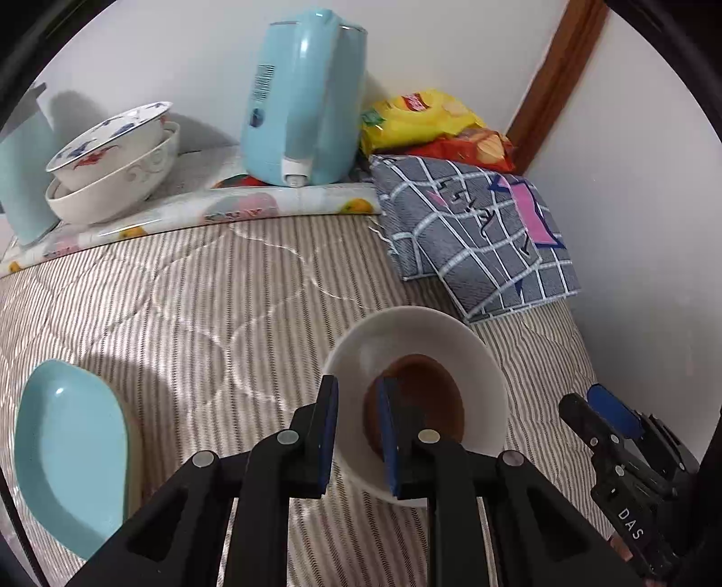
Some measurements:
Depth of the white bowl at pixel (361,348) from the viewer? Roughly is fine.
7 inches.

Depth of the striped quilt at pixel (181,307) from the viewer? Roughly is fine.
8 inches.

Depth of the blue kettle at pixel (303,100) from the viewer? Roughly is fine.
6 inches.

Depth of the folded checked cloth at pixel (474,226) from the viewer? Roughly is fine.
11 inches.

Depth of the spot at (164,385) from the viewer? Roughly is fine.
7 inches.

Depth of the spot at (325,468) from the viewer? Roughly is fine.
3 inches.

